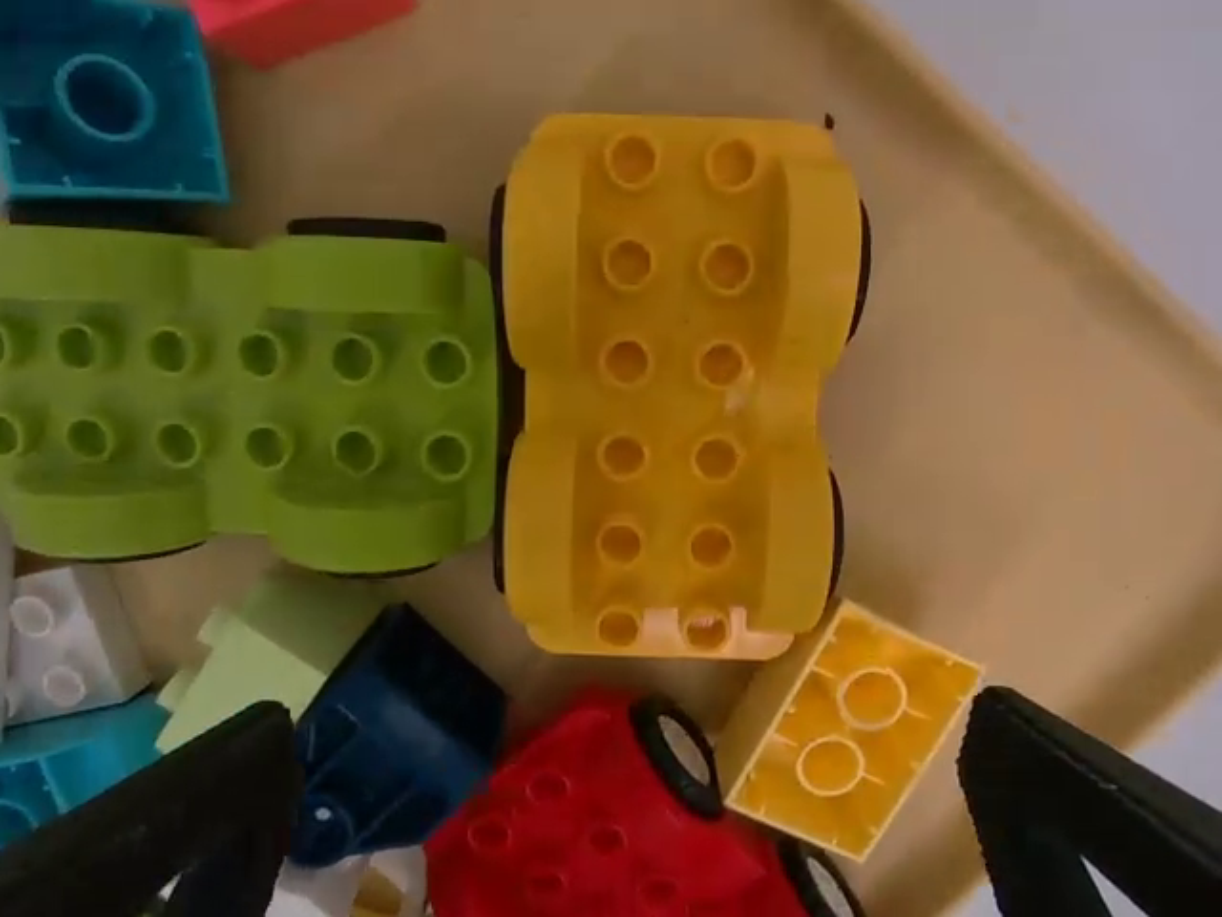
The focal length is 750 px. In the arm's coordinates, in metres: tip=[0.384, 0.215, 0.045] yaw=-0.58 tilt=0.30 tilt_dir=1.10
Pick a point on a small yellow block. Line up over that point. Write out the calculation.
Small yellow block: pixel (850, 726)
Where the gripper would land: (638, 613)
Offset right in the image ≈ 0.040 m
Offset up in the image ≈ -0.025 m
Image right, in the arm's axes = (cos(yaw), sin(yaw)) = (cos(-0.58), sin(-0.58)) = (0.836, -0.548)
Image up, in the arm's axes = (-sin(yaw), cos(yaw)) = (0.548, 0.836)
Move = offset right × image right + offset up × image up = 0.040 × (0.836, -0.548) + (-0.025) × (0.548, 0.836) = (0.020, -0.043) m
New position = tip + move = (0.384, 0.215) + (0.020, -0.043) = (0.404, 0.172) m
Length of the move = √(0.020² + (-0.043)²) = 0.047 m
Lined up before moving (within 0.02 m)? 0.047 ≥ 0.02, so no
